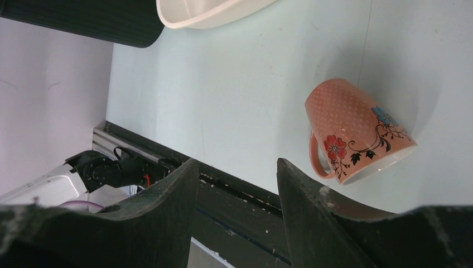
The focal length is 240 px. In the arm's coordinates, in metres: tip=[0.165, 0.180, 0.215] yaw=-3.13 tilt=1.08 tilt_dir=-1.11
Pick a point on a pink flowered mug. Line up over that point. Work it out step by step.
Pink flowered mug: at (357, 131)
Where the gripper would land: (321, 153)
Gap right in the picture ≈ 0.040 m
Gap up in the picture ≈ 0.023 m
Picture right, in the arm's axes = (cos(yaw), sin(yaw)) = (cos(-3.13), sin(-3.13)) = (-1.000, -0.012)
Picture up, in the arm's axes = (-sin(yaw), cos(yaw)) = (0.012, -1.000)
Move = gap right × picture right + gap up × picture up = 0.040 × (-1.000, -0.012) + 0.023 × (0.012, -1.000) = (-0.040, -0.023) m
Target = tip + move = (0.165, 0.180) + (-0.040, -0.023) = (0.125, 0.157) m
Distance to move = √((-0.040)² + (-0.023)²) = 0.046 m
Lined up before the move (within 0.02 m)? 0.046 ≥ 0.02, so no
